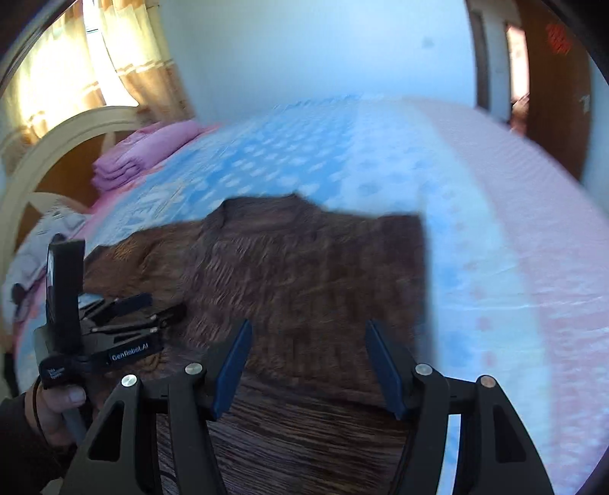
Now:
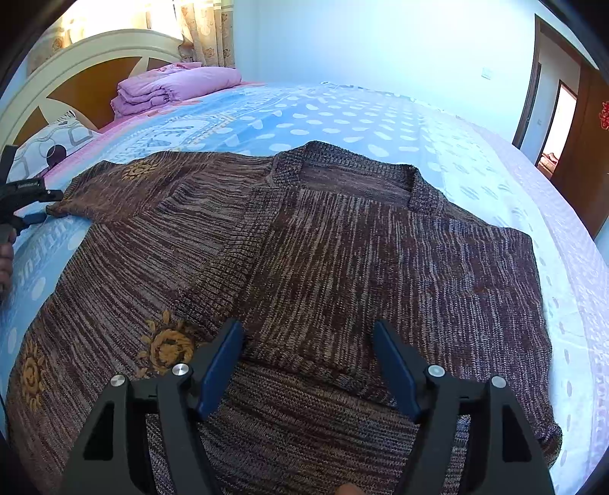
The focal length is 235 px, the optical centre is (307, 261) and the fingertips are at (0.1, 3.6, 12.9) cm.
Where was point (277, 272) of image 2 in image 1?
[197, 303]
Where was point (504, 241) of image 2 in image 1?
[373, 230]
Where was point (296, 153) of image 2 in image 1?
[218, 212]
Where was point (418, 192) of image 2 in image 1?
[298, 214]
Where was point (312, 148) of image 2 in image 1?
[228, 204]
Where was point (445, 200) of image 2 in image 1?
[321, 212]
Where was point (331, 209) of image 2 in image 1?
[232, 251]
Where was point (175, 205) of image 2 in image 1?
[148, 273]
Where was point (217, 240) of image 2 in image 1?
[171, 293]
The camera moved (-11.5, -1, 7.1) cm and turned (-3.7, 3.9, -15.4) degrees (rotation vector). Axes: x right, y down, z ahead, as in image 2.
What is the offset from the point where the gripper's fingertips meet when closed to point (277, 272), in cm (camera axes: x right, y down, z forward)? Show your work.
Match in image 1: (197, 303)
Lens distortion: too large to triangulate
Estimated depth: about 13.8 cm
Right of the camera = (x - centre x) * depth / focal length = (277 - 307) * 13.8 / 235 = -1.8 cm
Down from the camera = (y - centre y) * depth / focal length = (272 - 261) * 13.8 / 235 = 0.6 cm
Offset = (right, down, depth) - fingertips = (-1.8, 0.6, 13.8) - (0.1, 3.6, 12.9) = (-1.9, -3.0, 0.9) cm
Would the fingertips close on that exact spot? no
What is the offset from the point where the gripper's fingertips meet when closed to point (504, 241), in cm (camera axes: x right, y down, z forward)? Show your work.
Match in image 1: (373, 230)
Lens distortion: too large to triangulate
Estimated depth: about 15.1 cm
Right of the camera: about 17.4 cm
Down from the camera: about -1.7 cm
Offset = (right, down, depth) - fingertips = (17.4, -1.7, 15.1) - (0.1, 3.6, 12.9) = (17.3, -5.3, 2.2) cm
Would the fingertips close on that exact spot? no
